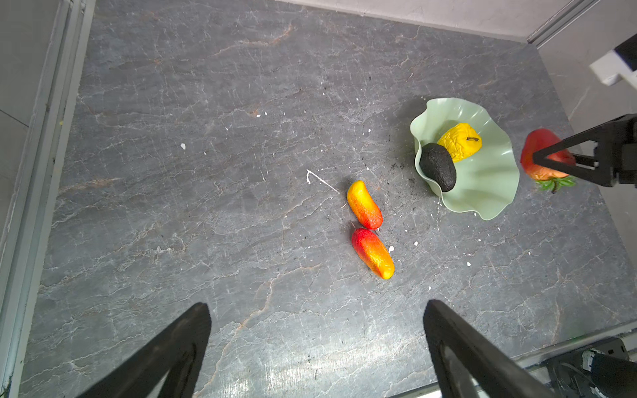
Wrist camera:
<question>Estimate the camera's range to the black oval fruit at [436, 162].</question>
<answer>0.404 meters.</answer>
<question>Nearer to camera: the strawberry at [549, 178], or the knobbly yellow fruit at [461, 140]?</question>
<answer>The strawberry.</answer>
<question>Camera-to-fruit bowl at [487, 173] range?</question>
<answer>0.446 meters.</answer>
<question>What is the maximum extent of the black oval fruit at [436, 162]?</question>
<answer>0.087 meters.</answer>
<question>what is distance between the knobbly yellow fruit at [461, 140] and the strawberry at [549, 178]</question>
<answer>0.135 meters.</answer>
